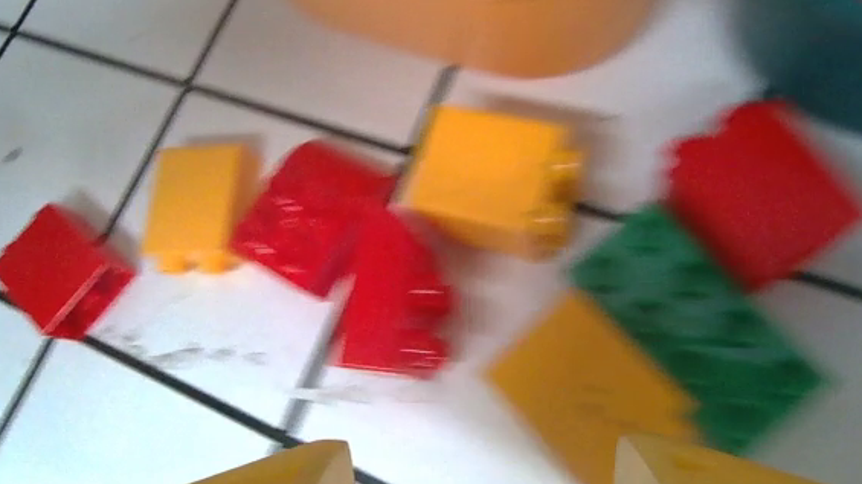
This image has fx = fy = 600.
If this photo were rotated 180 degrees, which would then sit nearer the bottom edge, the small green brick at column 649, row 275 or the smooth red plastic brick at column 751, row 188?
The smooth red plastic brick
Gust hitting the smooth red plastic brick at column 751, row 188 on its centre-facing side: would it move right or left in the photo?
Right
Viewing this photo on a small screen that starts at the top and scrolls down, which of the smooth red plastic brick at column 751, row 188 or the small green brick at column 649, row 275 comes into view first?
The smooth red plastic brick
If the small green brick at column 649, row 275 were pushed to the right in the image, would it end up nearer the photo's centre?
No
